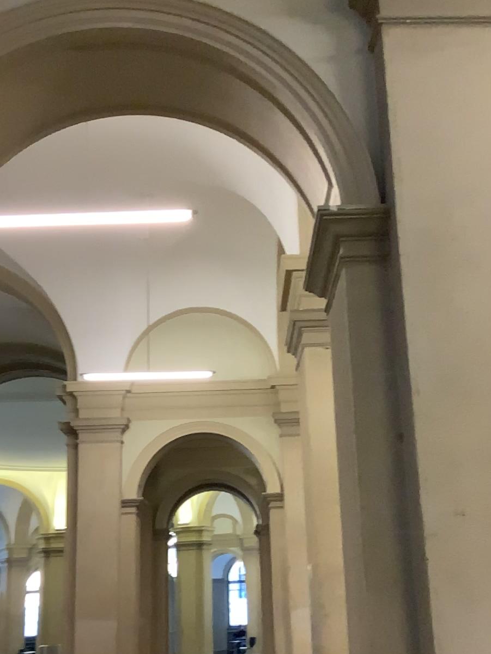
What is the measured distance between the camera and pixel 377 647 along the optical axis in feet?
9.79

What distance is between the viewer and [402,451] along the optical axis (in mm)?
2989

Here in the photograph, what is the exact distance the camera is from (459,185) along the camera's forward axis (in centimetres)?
324

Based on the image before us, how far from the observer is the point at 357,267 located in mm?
3347

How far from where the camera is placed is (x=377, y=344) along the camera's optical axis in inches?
128

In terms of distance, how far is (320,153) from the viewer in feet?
11.5

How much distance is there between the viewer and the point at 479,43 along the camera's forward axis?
344cm

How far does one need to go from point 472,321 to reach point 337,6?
61.0 inches

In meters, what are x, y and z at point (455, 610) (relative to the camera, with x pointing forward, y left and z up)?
(2.77, -0.69, -0.93)

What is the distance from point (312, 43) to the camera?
367 cm

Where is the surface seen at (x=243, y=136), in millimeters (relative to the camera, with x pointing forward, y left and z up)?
(4102, 9, 883)

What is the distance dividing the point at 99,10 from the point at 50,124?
688 millimetres

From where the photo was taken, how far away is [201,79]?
390cm

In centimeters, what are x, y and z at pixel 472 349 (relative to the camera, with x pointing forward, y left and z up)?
(305, -80, -8)
